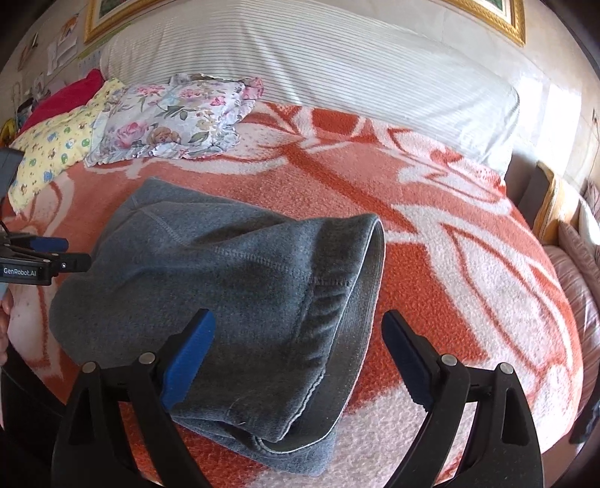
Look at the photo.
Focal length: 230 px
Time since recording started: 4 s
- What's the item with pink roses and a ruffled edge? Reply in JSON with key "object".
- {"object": "pillow"}
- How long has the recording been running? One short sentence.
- The recording has been running for 4 s.
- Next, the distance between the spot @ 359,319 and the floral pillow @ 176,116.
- 508 millimeters
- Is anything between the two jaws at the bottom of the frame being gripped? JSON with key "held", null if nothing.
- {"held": null}
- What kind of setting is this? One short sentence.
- It's a bedroom, looking at a bed with a patterned blanket on it.
